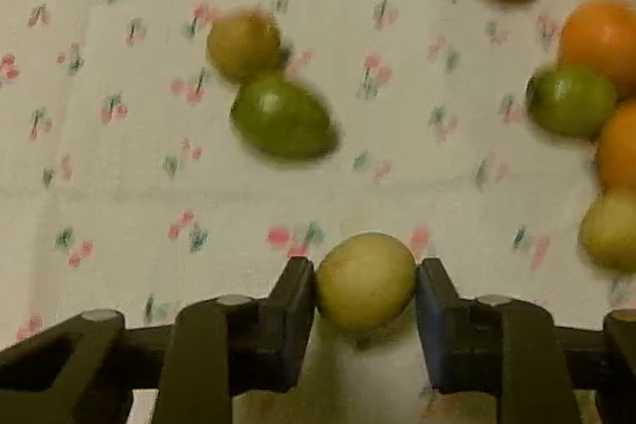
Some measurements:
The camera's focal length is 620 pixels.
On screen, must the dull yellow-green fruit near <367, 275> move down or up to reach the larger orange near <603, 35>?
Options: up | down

up

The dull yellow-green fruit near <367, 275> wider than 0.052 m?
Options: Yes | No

No

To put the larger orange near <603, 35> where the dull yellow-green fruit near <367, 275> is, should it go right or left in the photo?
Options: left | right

left

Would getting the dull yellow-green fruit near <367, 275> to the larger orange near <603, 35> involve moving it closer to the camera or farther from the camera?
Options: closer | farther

farther

